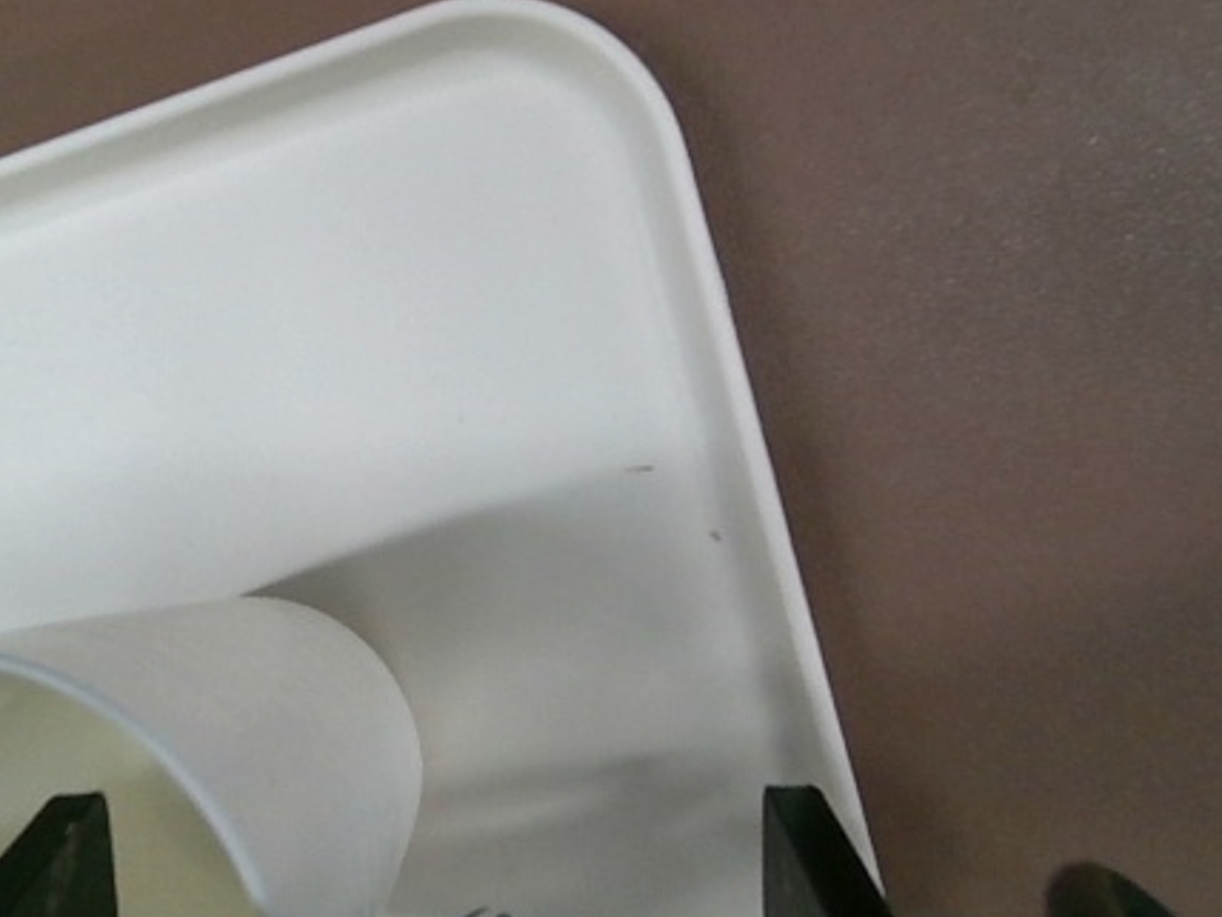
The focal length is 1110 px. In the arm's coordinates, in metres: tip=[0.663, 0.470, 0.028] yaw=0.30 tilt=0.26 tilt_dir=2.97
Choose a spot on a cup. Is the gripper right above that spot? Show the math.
Cup: at (204, 758)
Spot straight below the gripper: (436, 807)
Gap right in the picture ≈ -0.012 m
Gap up in the picture ≈ 0.022 m
Picture right, in the arm's axes = (cos(yaw), sin(yaw)) = (cos(0.30), sin(0.30)) = (0.955, 0.296)
Picture up, in the arm's axes = (-sin(yaw), cos(yaw)) = (-0.296, 0.955)
Move = gap right × picture right + gap up × picture up = -0.012 × (0.955, 0.296) + 0.022 × (-0.296, 0.955) = (-0.018, 0.017) m
Goal = tip + move = (0.663, 0.470) + (-0.018, 0.017) = (0.645, 0.487) m
Length of the move = √((-0.018)² + 0.017²) = 0.025 m
Lined up (within 0.02 m)? 0.025 ≥ 0.02, so no
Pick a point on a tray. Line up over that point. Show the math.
Tray: at (306, 315)
Spot straight below the gripper: (436, 807)
Gap right in the picture ≈ -0.029 m
Gap up in the picture ≈ 0.076 m
Picture right, in the arm's axes = (cos(yaw), sin(yaw)) = (cos(0.30), sin(0.30)) = (0.955, 0.296)
Picture up, in the arm's axes = (-sin(yaw), cos(yaw)) = (-0.296, 0.955)
Move = gap right × picture right + gap up × picture up = -0.029 × (0.955, 0.296) + 0.076 × (-0.296, 0.955) = (-0.050, 0.064) m
Goal = tip + move = (0.663, 0.470) + (-0.050, 0.064) = (0.613, 0.534) m
Length of the move = √((-0.050)² + 0.064²) = 0.081 m
Already lined up (within 0.02 m)? 0.081 ≥ 0.02, so no
